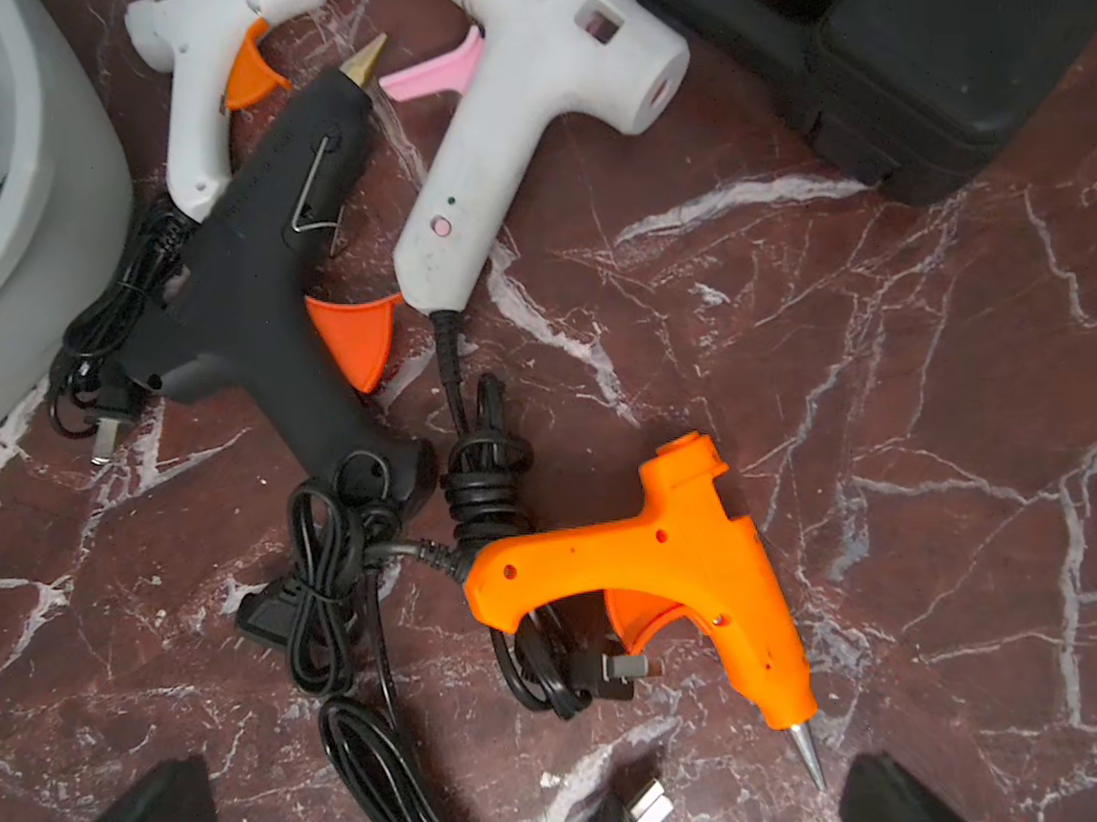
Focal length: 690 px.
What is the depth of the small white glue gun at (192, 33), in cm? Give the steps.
Actual span: about 7.7 cm
Edge pixels: (135, 1), (278, 83)
Apparent span = sqrt((278 - 135)^2 + (83 - 1)^2) = 165 px
Distance = focal length * actual span / apparent span = 690 * 7.7 / 165 = 32.2 cm
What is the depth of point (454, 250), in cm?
27.9
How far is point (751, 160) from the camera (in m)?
0.292
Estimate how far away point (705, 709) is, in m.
0.272
